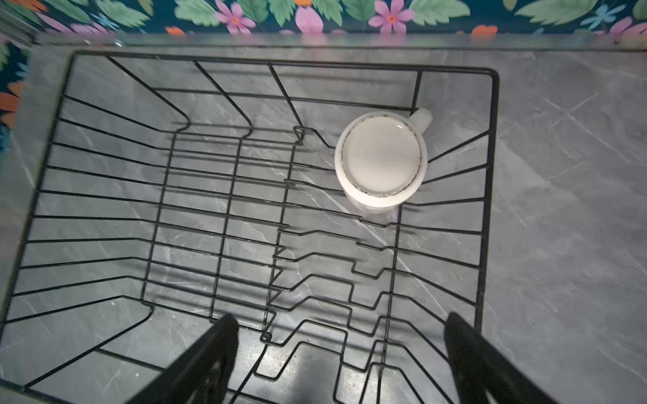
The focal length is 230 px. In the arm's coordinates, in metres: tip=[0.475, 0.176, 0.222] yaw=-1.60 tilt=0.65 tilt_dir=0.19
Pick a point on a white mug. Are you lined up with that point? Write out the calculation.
White mug: pixel (380, 152)
Going straight down, the gripper lands at: (360, 267)
Gap right in the image ≈ 0.024 m
Gap up in the image ≈ 0.103 m
Image right, in the arm's axes = (cos(yaw), sin(yaw)) = (cos(-1.60), sin(-1.60)) = (-0.029, -1.000)
Image up, in the arm's axes = (-sin(yaw), cos(yaw)) = (1.000, -0.029)
Move = gap right · image right + gap up · image up = 0.024 · (-0.029, -1.000) + 0.103 · (1.000, -0.029) = (0.102, -0.027) m
Target = tip + move = (0.475, 0.176) + (0.102, -0.027) = (0.577, 0.149) m
Length of the move = √(0.102² + (-0.027)²) = 0.106 m
Lined up (within 0.02 m)? 0.106 ≥ 0.02, so no
